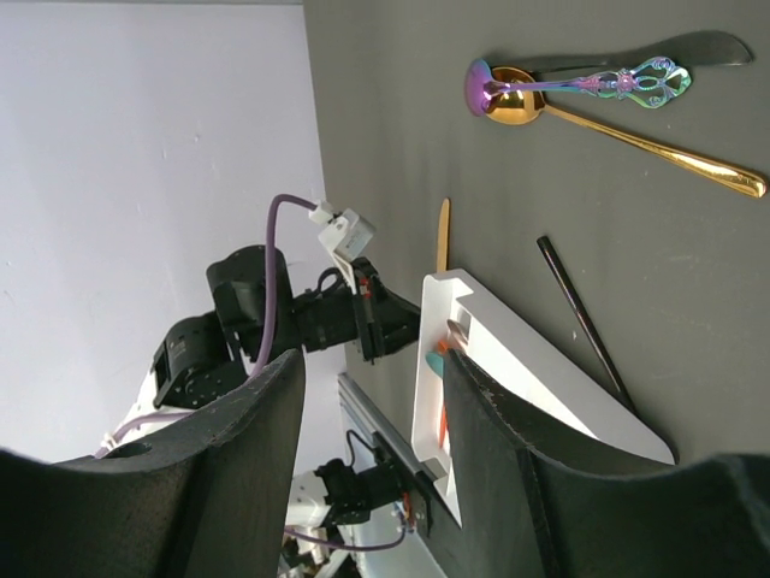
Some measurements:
| approach-axis distance from the fingertips to the white tray @ (x=507, y=348) | 0.124 m |
| end effector tip to the shiny gold utensil @ (x=522, y=107) distance | 0.263 m |
| left/right shift for the white tray @ (x=507, y=348) | right: 0.100 m |
